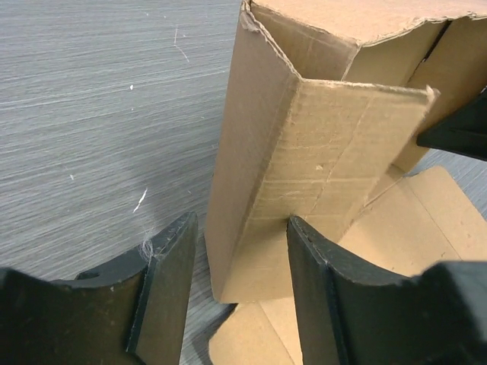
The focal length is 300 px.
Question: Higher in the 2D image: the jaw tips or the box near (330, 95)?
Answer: the box near (330, 95)

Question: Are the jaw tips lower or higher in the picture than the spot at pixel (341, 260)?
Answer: higher

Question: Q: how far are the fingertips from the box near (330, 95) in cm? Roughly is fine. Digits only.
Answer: 8

